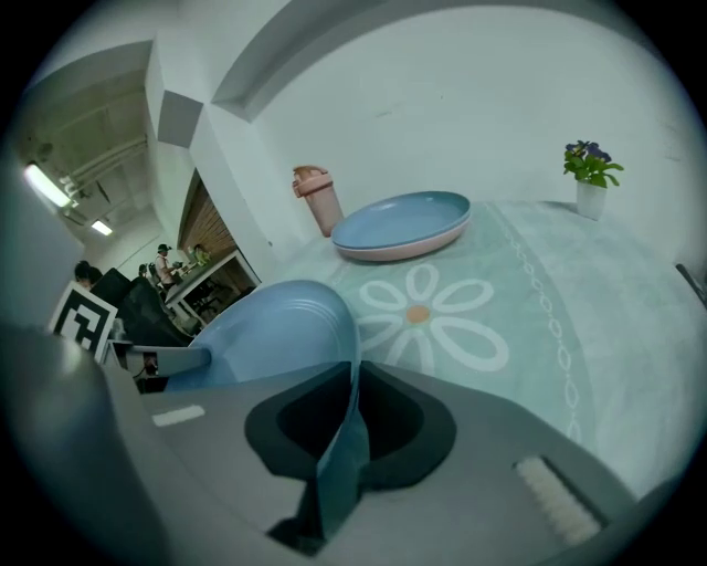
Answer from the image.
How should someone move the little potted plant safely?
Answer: Hold the pot upright, avoiding the leaves.
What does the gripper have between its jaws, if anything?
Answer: It is holding a blue plate by its rim.
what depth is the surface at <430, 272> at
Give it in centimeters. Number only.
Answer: 18.9
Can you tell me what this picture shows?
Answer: A gripper holds a blue plate beside a table with a pale green flowered cloth, where there are stacked plates, a pink bottle and a small potted plant, with people in a room in the background.
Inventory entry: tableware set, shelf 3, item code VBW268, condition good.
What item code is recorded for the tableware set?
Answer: The item code recorded is VBW268.
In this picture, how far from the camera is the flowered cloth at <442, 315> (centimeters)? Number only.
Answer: 13.8
